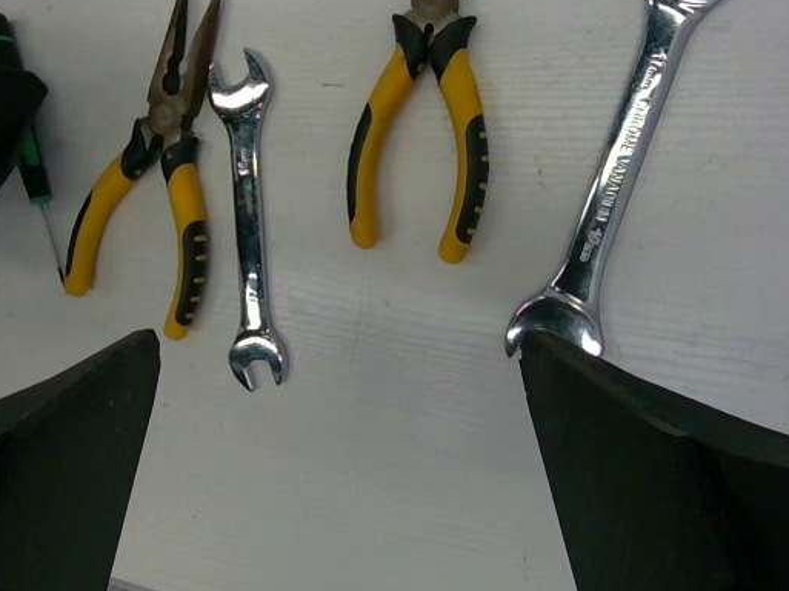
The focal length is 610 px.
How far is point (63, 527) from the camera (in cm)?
10.0
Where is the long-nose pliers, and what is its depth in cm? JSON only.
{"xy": [431, 33], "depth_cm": 24.3}
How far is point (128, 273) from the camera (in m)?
0.31
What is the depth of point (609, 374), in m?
0.11
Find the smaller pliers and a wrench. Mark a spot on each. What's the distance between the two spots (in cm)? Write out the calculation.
Smaller pliers: pixel (177, 96), depth ≈ 27.8 cm
Wrench: pixel (239, 103), depth ≈ 27.6 cm
Gap in the image plane ≈ 2.9 cm
Depth gap = 27.8 - 27.6 = 0.2 cm
Straight-line distance = √(gap in the image plane² + depth gap²) = √(2.9² + 0.2²) = 2.9 cm
